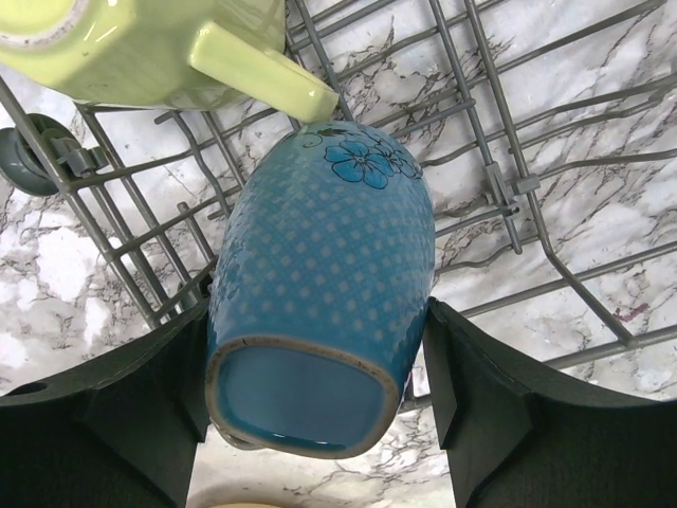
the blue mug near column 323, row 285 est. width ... 0.062 meters
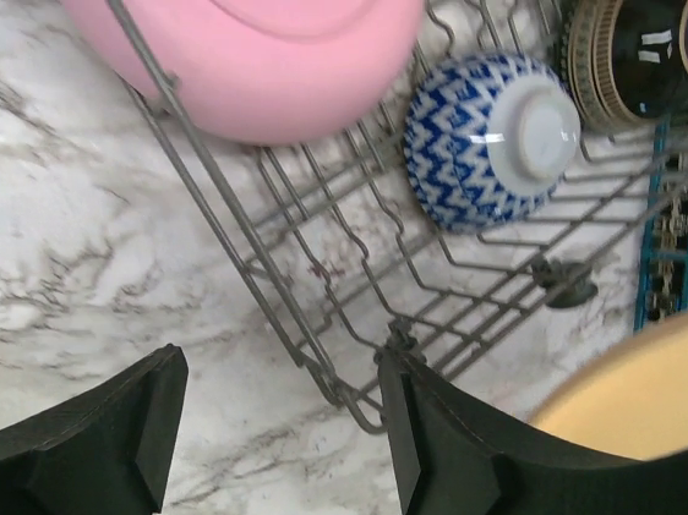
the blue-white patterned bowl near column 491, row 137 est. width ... 0.101 meters
